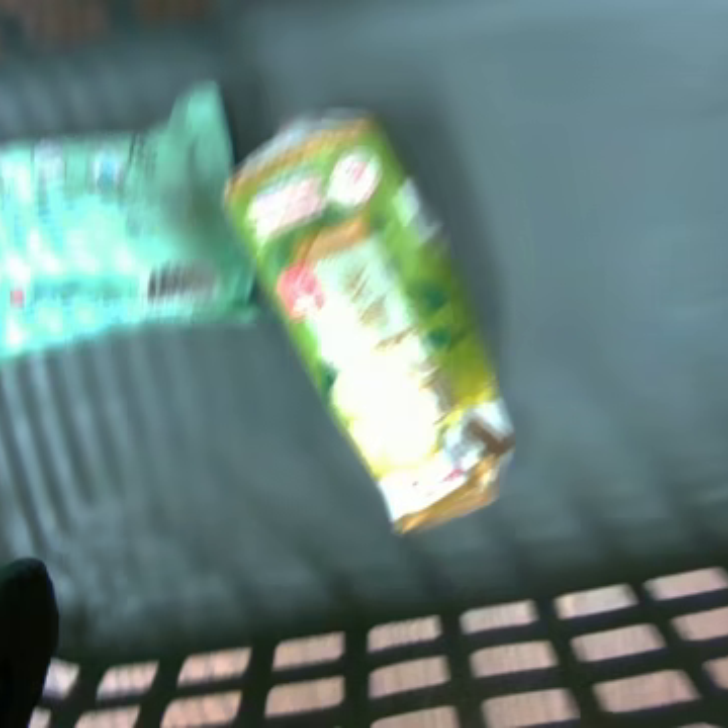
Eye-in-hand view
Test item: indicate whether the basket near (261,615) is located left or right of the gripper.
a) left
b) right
a)
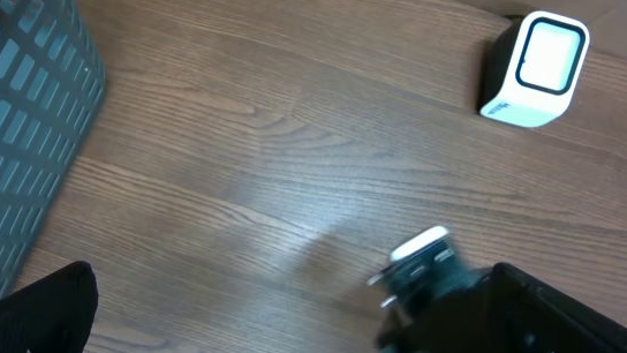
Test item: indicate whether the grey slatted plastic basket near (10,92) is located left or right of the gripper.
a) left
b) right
a)
